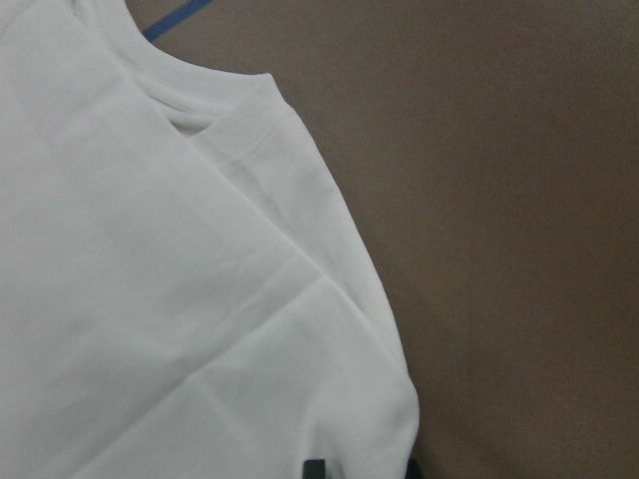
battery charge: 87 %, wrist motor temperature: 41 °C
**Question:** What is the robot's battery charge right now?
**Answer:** The battery charge is 87 %.

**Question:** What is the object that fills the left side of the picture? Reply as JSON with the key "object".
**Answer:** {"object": "white shirt"}

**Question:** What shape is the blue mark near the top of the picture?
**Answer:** It is a straight, narrow strip.

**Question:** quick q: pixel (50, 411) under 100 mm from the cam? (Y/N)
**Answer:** N.

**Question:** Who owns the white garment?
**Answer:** I can't tell from the photo who owns it.

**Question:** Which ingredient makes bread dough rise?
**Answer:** Yeast

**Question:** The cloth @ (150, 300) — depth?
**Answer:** 186 mm.

